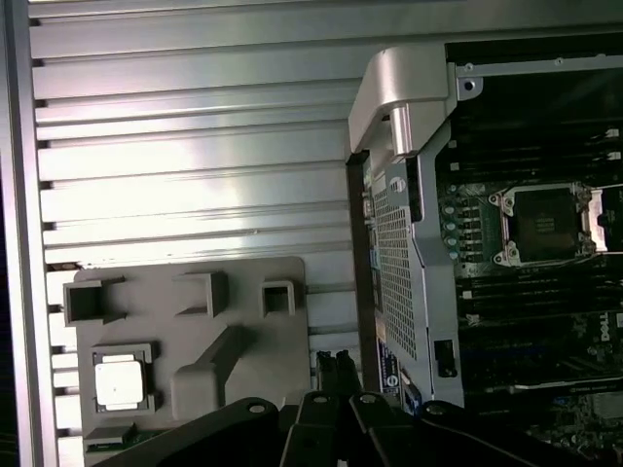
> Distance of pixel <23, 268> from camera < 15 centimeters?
No.
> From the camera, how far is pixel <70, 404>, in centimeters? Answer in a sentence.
Looking through the camera, pixel <70, 404> is about 36.7 centimeters away.
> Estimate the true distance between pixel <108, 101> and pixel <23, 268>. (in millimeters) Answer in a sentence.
Pixel <23, 268> lies at a distance from pixel <108, 101> of about 181 millimeters.
